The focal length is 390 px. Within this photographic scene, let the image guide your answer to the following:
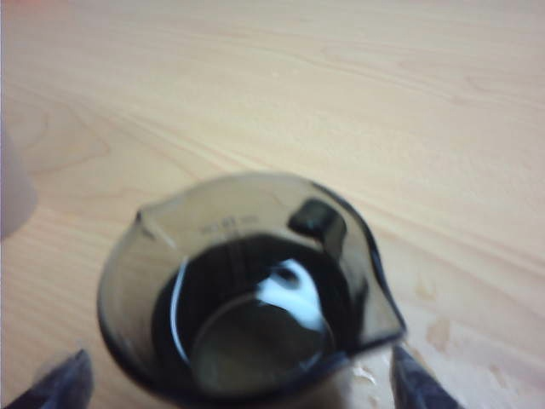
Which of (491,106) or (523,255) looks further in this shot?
(491,106)

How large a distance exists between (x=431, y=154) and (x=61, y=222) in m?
0.190

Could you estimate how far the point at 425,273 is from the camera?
0.150 m

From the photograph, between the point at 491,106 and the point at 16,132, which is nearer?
the point at 491,106

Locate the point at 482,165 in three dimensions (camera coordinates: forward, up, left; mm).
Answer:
(195, 19, -103)

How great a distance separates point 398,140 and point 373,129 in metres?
0.018

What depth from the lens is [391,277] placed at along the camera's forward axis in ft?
0.493

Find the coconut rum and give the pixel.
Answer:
(265,340)

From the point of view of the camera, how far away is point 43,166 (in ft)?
0.742

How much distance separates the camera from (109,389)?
0.415 feet

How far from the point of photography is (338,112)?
9.64 inches

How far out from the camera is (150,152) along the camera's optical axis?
9.01 inches

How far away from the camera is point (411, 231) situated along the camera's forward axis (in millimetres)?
167

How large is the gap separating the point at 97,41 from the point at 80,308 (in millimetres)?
322

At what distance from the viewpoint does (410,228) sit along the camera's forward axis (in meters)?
0.168

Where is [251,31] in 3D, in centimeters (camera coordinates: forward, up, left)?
(36.8, 16.3, 2.4)

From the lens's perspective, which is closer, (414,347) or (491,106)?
(414,347)

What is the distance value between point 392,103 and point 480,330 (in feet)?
0.517
